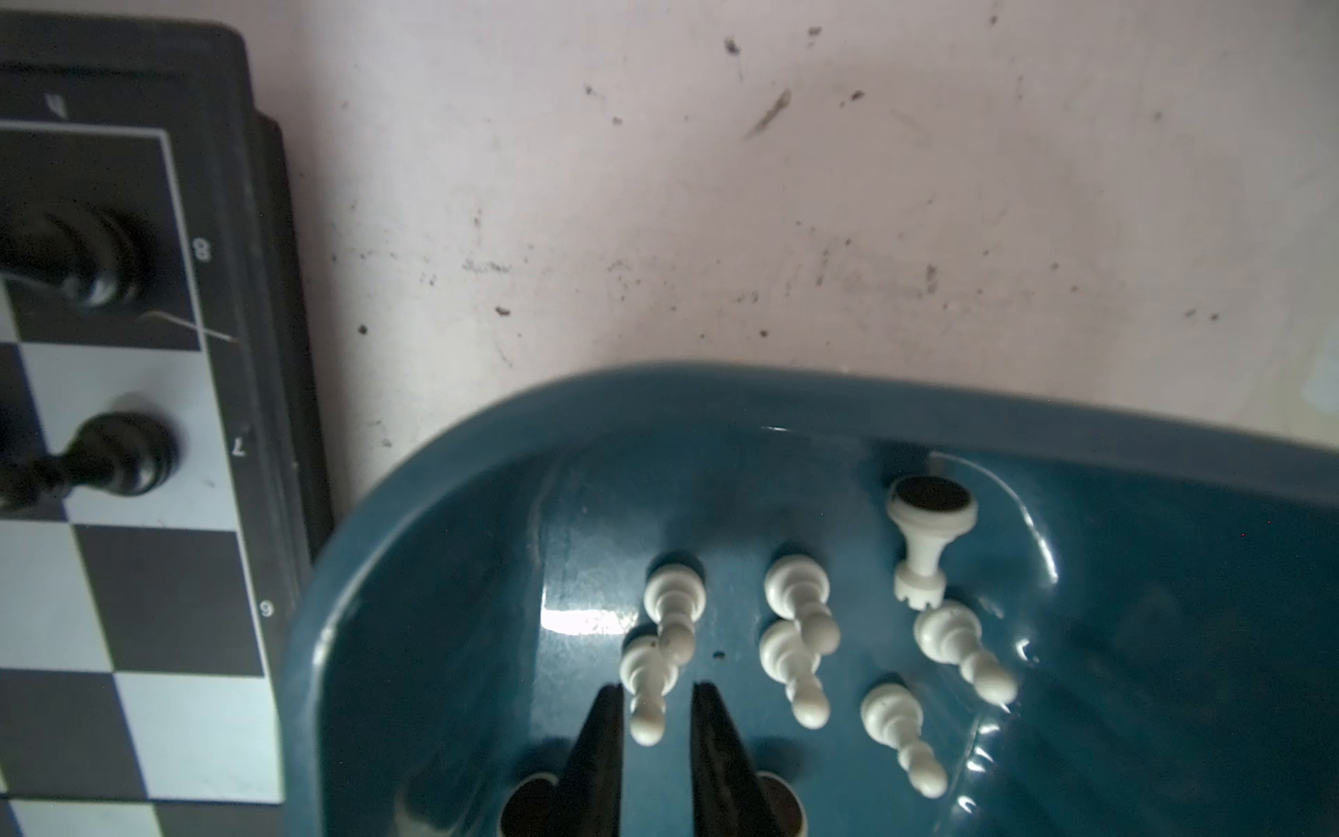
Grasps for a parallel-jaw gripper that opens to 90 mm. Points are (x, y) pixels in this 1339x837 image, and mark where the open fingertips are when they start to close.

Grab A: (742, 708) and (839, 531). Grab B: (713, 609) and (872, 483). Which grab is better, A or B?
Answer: A

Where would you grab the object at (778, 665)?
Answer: [[733, 626], [865, 624]]

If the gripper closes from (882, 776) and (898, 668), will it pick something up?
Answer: Yes

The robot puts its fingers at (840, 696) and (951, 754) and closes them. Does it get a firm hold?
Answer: Yes

